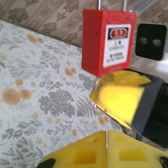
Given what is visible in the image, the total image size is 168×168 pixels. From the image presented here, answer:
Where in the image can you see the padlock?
(107, 42)

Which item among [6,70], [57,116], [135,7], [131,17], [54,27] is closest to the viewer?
[131,17]

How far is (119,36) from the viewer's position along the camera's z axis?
0.379 feet

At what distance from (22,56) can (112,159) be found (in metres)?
0.522

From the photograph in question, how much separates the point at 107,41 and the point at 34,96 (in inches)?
16.18

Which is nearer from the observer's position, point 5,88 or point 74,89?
point 5,88

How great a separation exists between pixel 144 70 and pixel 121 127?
62.3cm

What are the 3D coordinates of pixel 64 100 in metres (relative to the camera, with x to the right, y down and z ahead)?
(-0.065, 0.057, 0.568)

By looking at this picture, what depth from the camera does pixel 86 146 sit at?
74 mm

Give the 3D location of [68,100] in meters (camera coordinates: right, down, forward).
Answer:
(-0.052, 0.056, 0.588)

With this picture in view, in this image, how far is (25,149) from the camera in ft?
1.275

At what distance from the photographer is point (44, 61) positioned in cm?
60.1

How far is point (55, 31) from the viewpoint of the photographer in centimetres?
73.7

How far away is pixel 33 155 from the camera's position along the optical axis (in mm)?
393

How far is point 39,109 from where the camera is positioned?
0.474 metres

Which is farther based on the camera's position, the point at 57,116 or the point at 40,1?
the point at 40,1

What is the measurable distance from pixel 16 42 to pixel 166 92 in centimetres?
50.3

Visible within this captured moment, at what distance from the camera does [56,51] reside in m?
0.693
